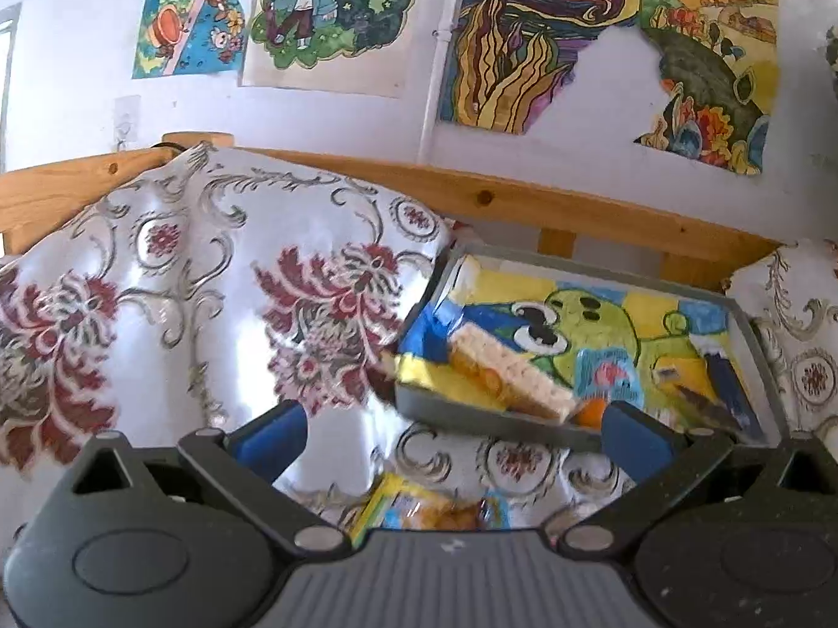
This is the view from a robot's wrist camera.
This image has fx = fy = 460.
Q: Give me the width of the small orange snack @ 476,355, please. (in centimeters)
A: 4
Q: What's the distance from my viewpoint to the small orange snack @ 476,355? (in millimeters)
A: 389
